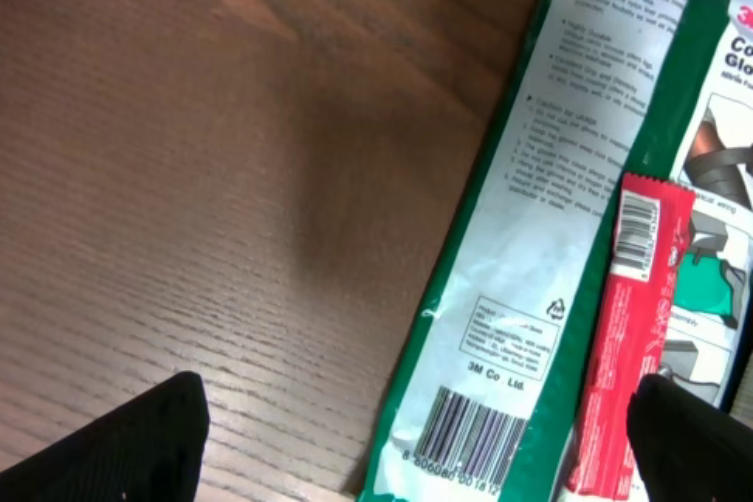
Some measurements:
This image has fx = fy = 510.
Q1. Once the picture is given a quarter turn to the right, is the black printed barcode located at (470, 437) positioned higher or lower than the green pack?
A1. higher

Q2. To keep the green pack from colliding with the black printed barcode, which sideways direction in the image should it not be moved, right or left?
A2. left

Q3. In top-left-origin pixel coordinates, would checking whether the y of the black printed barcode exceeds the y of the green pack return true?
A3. yes

